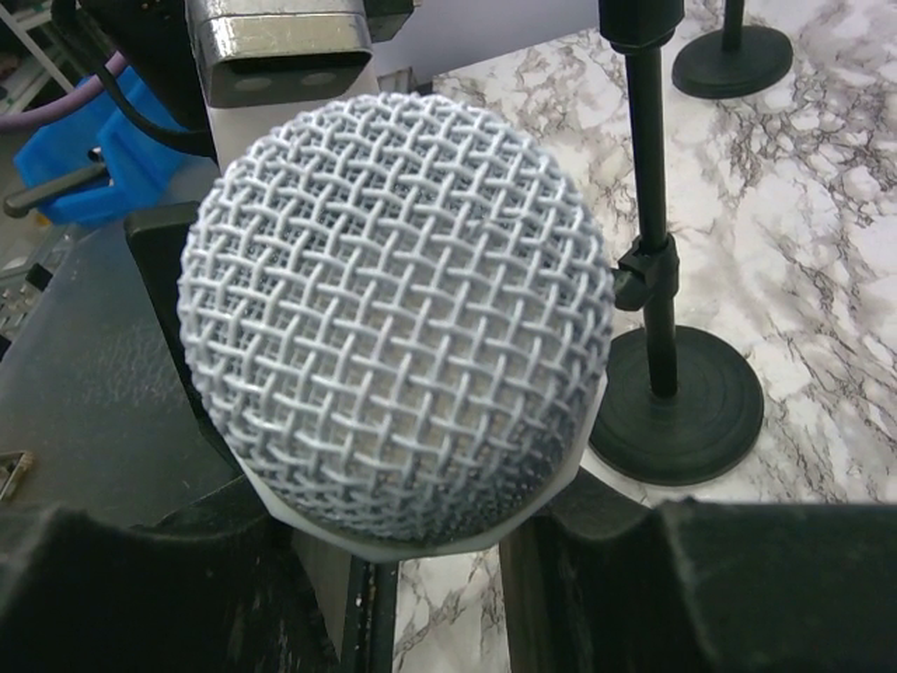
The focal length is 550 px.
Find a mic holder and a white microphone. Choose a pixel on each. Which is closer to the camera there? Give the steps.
Mic holder: pixel (739, 59), depth: about 53.5 cm
White microphone: pixel (397, 302), depth: about 6.5 cm
Depths: 6.5 < 53.5
Answer: white microphone
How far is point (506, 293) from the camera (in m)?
0.066
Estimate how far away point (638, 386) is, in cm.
36.1
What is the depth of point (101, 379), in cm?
57.4
